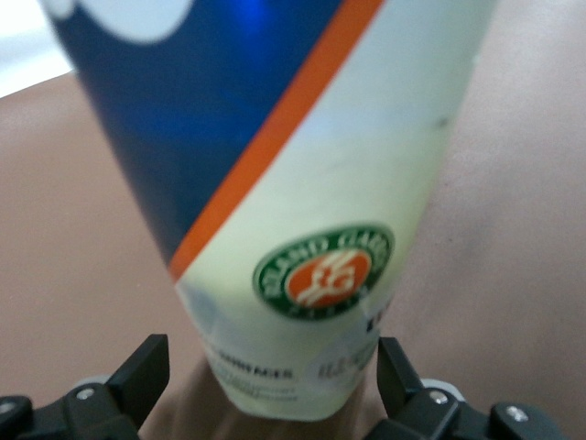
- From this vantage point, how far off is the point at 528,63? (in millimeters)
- The point at 528,63 has a depth from the camera of 385 mm.
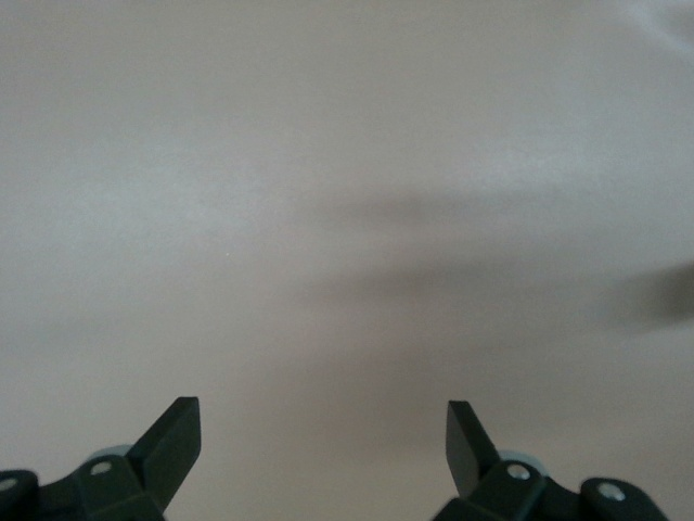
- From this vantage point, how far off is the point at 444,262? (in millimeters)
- The point at 444,262 has a depth from the camera of 519 mm.
